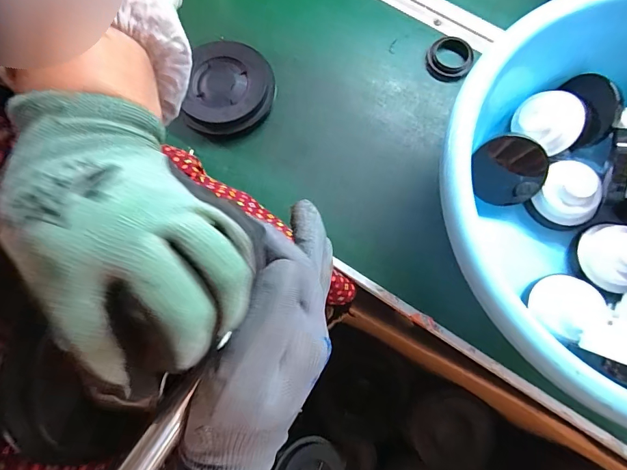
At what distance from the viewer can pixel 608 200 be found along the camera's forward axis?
37.3 cm

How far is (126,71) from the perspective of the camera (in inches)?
8.34

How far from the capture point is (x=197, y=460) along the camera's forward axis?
0.20 metres

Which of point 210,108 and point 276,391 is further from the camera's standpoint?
point 210,108

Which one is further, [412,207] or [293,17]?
[293,17]

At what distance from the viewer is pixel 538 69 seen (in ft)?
1.28

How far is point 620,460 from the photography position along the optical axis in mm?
375

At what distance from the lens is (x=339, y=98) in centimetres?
46.7

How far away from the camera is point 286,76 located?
18.63 inches

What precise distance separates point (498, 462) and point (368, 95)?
52.0 cm

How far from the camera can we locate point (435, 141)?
17.68 inches

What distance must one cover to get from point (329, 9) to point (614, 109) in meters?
0.35

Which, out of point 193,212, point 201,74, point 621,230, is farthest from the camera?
point 201,74

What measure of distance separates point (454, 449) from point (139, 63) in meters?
0.60

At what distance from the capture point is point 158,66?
0.25m

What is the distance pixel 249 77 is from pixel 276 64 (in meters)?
0.04

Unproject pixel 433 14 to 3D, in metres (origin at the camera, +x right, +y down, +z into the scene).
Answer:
(0.152, -0.280, 0.476)

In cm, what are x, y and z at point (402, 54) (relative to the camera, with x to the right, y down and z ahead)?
(11.2, -22.6, 47.4)

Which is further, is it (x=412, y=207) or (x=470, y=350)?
(x=412, y=207)

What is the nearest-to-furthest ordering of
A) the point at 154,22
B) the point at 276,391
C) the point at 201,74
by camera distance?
the point at 276,391 → the point at 154,22 → the point at 201,74

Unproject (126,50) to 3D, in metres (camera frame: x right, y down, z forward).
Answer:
(-0.101, -0.100, 0.214)

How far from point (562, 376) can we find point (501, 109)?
29.5 centimetres

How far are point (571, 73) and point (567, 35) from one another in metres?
0.05
